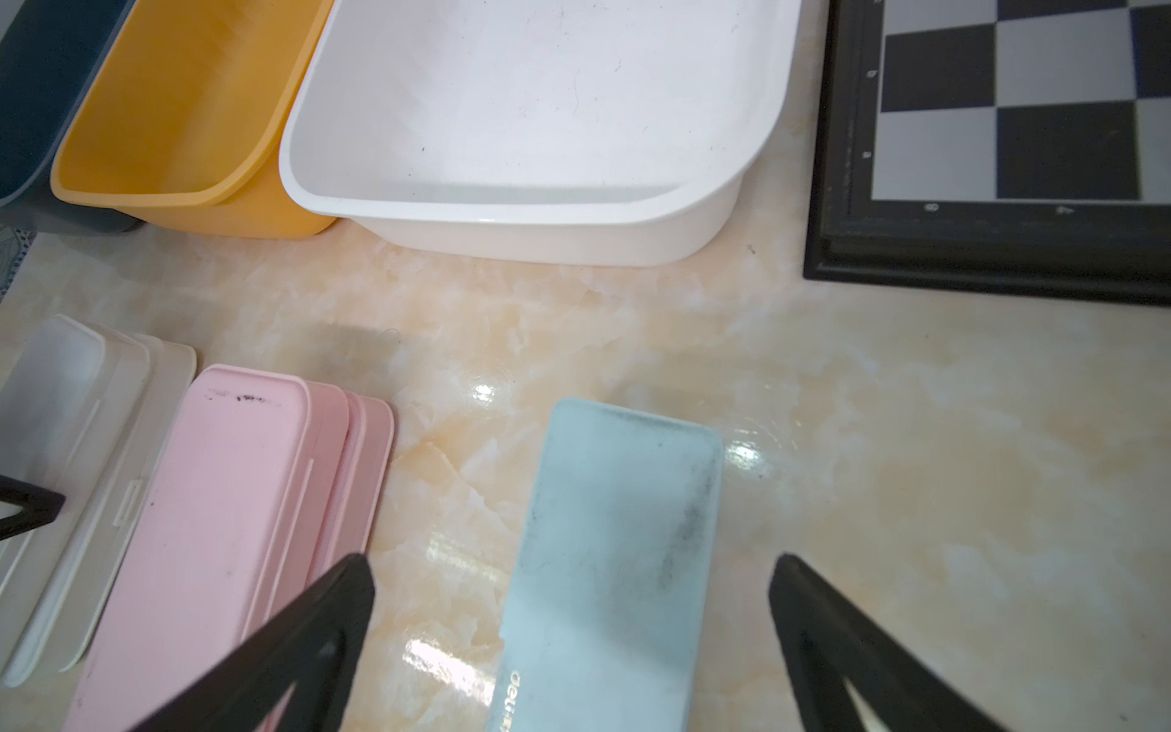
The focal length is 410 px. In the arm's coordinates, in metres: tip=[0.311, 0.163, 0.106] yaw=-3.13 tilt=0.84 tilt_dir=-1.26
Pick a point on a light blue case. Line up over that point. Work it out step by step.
Light blue case: at (604, 608)
Going straight down, the gripper lands at: (616, 561)
Gap right in the image ~ -0.004 m
Gap up in the image ~ -0.013 m
Image right, in the arm's axes = (cos(yaw), sin(yaw)) = (cos(-3.13), sin(-3.13)) = (-1.000, -0.012)
Image up, in the arm's axes = (-sin(yaw), cos(yaw)) = (0.012, -1.000)
Move = gap right * image right + gap up * image up = -0.004 * (-1.000, -0.012) + (-0.013) * (0.012, -1.000) = (0.004, 0.013) m
Target = tip + move = (0.311, 0.163) + (0.004, 0.013) = (0.315, 0.176) m
Distance to move = sqrt(0.004**2 + 0.013**2) = 0.014 m
Lined up already (within 0.02 m)? 0.014 < 0.02, so yes
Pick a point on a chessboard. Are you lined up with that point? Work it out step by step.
Chessboard: at (994, 171)
Going straight down, the gripper lands at: (616, 561)
Gap right in the image ~ 0.136 m
Gap up in the image ~ 0.121 m
Image right, in the arm's axes = (cos(yaw), sin(yaw)) = (cos(-3.13), sin(-3.13)) = (-1.000, -0.012)
Image up, in the arm's axes = (-sin(yaw), cos(yaw)) = (0.012, -1.000)
Move = gap right * image right + gap up * image up = 0.136 * (-1.000, -0.012) + 0.121 * (0.012, -1.000) = (-0.135, -0.123) m
Target = tip + move = (0.311, 0.163) + (-0.135, -0.123) = (0.176, 0.040) m
Distance to move = sqrt((-0.135)**2 + (-0.123)**2) = 0.183 m
Lined up (within 0.02 m)? 0.183 >= 0.02, so no
